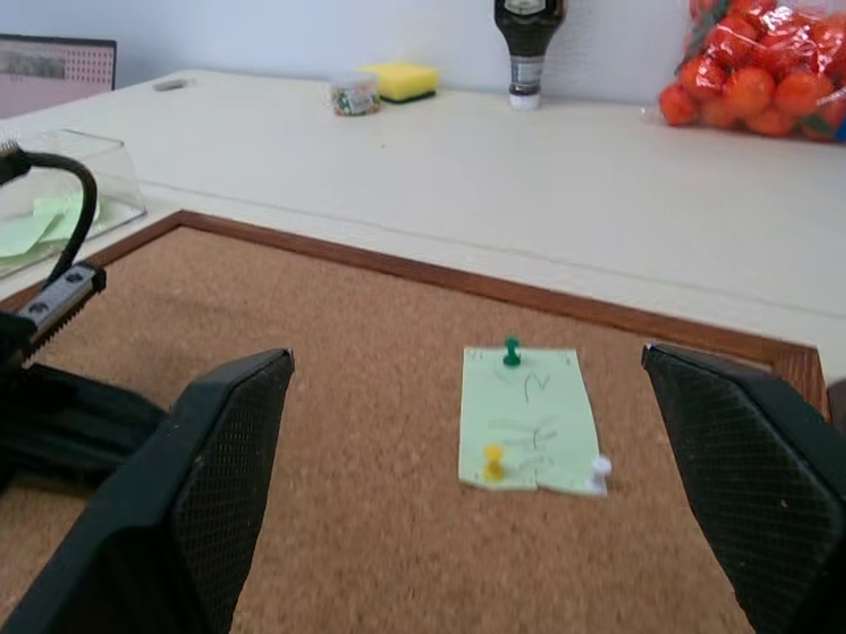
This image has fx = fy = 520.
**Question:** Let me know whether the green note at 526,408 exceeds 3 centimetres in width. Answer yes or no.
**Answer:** Yes

